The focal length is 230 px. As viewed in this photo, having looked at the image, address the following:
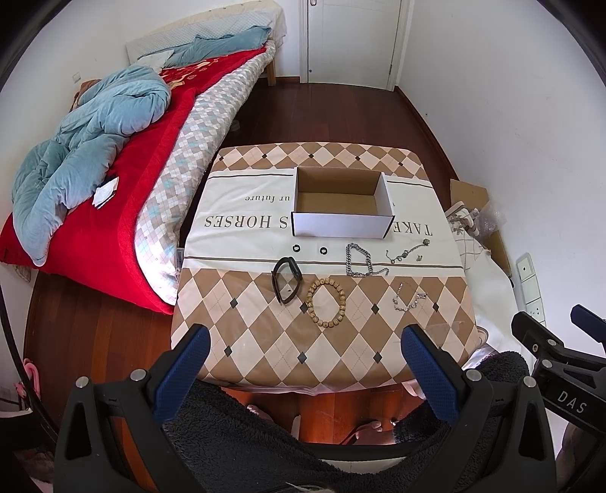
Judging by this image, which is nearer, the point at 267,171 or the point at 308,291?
the point at 308,291

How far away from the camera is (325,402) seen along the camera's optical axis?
66.8cm

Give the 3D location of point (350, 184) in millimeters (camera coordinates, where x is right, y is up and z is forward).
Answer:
(98, 156, 470)

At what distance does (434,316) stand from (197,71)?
5.511 ft

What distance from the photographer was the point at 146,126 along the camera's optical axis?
58.5cm

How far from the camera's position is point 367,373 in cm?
32.7

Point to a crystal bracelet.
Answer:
[406,299]

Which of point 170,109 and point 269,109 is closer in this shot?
point 170,109

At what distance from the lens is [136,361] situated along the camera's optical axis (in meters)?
0.704

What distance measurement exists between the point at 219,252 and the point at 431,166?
1.382 metres

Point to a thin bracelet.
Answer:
(406, 253)

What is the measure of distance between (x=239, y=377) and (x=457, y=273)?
454 millimetres

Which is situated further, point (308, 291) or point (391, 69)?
point (391, 69)

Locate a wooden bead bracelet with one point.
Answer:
(327, 302)

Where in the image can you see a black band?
[286,279]

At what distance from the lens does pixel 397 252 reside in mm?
427

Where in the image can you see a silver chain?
(358, 262)

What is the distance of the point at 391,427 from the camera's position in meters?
0.615

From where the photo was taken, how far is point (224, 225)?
457 mm

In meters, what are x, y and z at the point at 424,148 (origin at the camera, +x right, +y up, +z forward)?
(0.818, 0.746, 1.321)

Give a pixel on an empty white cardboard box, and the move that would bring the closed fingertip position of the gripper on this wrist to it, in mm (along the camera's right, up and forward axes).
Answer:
[341,203], offset (78, 150, 351)

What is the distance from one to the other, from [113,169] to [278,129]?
1.116 m

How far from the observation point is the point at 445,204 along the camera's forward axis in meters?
1.094
